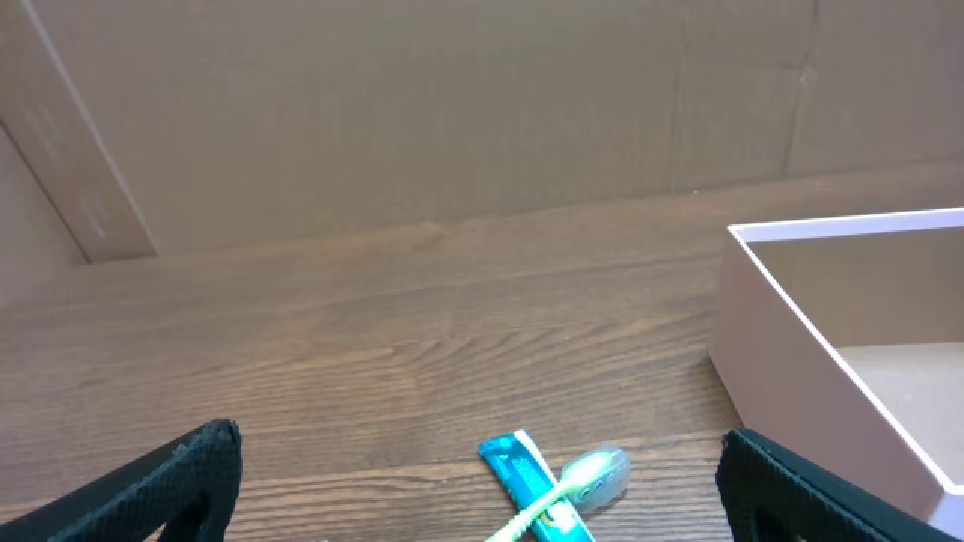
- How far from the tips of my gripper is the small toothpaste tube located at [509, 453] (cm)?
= 20.5
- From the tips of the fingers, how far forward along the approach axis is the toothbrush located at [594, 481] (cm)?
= 11.1
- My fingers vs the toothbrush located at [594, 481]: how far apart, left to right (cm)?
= 5.9 right
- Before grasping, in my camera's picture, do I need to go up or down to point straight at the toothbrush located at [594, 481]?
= down
